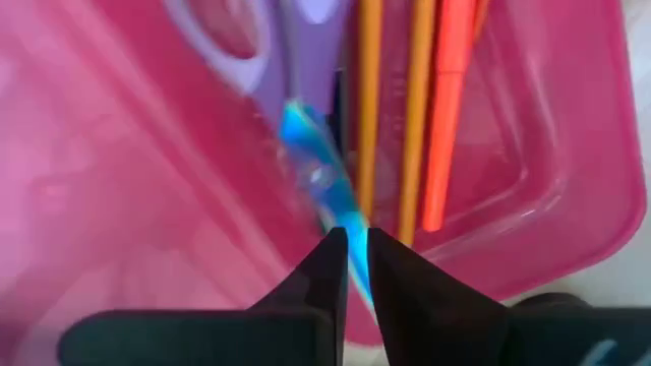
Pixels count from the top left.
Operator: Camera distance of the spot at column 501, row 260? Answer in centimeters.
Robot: approximately 18.5 centimeters
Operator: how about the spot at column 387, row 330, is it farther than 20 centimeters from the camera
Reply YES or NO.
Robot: NO
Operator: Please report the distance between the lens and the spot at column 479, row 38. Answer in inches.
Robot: approximately 5.2 inches
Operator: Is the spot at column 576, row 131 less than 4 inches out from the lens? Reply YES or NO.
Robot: NO
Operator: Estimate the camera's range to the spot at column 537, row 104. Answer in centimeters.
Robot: approximately 14.6 centimeters
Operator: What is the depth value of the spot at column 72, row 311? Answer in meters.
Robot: approximately 0.182 meters
